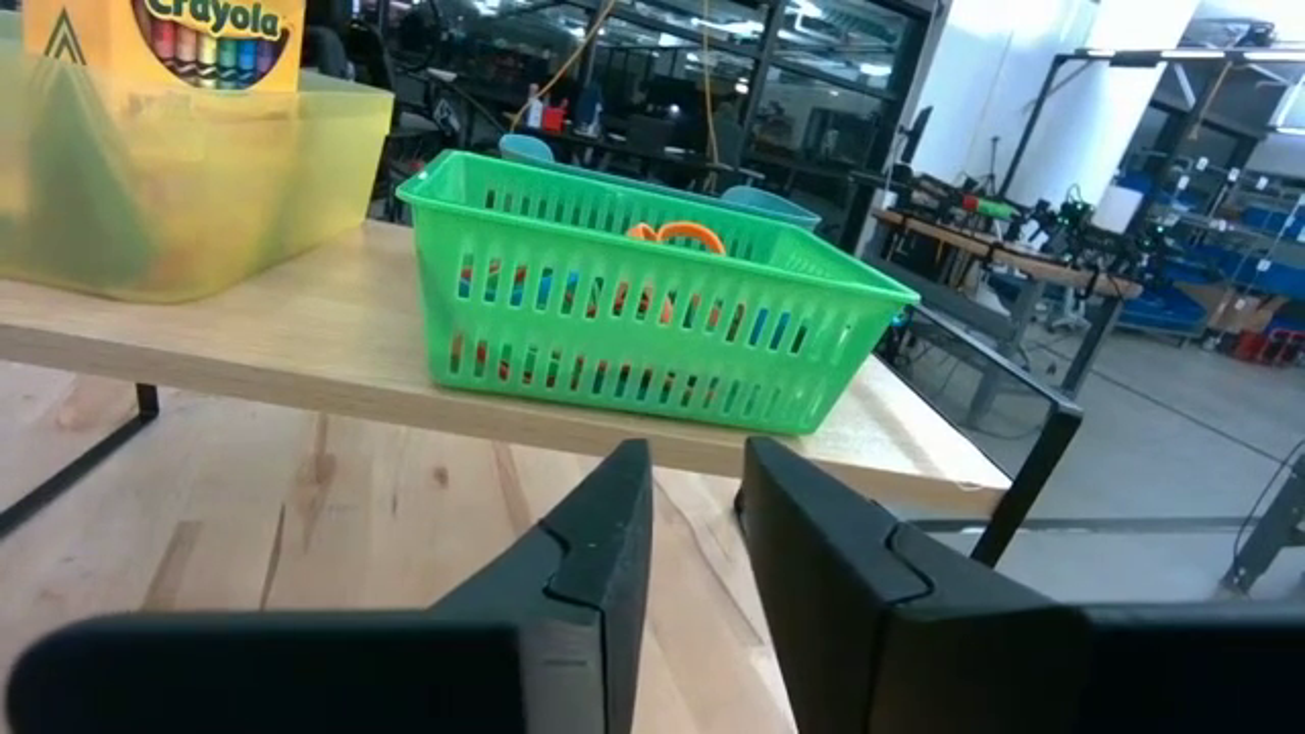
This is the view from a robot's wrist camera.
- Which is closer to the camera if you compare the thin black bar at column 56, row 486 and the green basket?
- The green basket
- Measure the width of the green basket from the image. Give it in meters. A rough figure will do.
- 0.14 m
